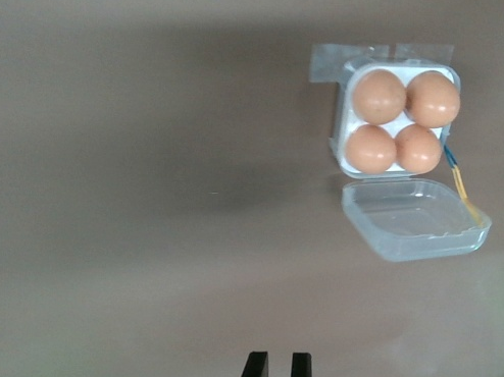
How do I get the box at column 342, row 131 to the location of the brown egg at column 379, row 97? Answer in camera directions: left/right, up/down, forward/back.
26 mm to the right, 20 mm up, 30 mm back
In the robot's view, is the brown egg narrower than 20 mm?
Nope
